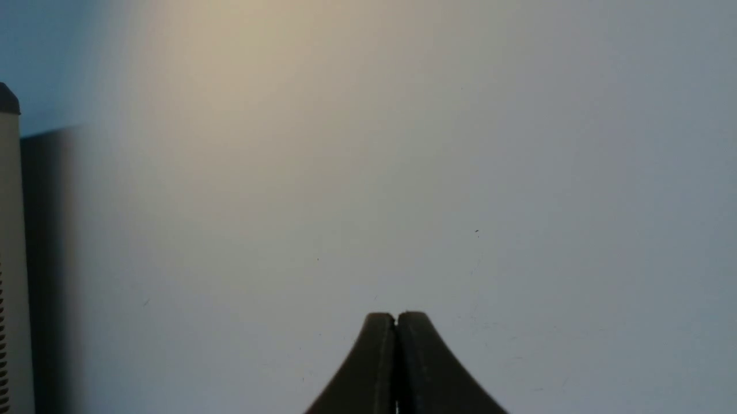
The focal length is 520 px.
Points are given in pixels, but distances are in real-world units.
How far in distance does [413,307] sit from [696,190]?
367 mm

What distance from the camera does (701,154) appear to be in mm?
564

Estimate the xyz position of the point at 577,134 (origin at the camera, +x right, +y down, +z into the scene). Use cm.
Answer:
(23.2, -9.6, 61.3)

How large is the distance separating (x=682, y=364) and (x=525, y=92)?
1.171 ft

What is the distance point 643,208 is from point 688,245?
61mm

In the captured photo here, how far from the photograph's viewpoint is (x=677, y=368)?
0.586 metres

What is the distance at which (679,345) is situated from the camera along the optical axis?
584mm

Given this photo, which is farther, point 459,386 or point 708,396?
point 708,396

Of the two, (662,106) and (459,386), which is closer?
(459,386)

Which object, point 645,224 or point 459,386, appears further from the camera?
point 645,224

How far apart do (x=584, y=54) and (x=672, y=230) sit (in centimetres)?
22.2

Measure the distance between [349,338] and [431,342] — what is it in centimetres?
67.9

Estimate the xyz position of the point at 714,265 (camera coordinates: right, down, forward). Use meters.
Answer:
(0.361, 0.053, 0.566)

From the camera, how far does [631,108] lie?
0.589m

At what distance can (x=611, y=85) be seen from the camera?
0.597 meters

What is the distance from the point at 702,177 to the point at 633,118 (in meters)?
0.095

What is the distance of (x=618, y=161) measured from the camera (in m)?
0.598

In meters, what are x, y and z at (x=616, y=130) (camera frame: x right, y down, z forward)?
(0.270, -0.098, 0.597)

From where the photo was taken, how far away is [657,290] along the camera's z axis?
1.934 feet

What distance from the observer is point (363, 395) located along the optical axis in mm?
83

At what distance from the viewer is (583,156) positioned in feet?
2.009
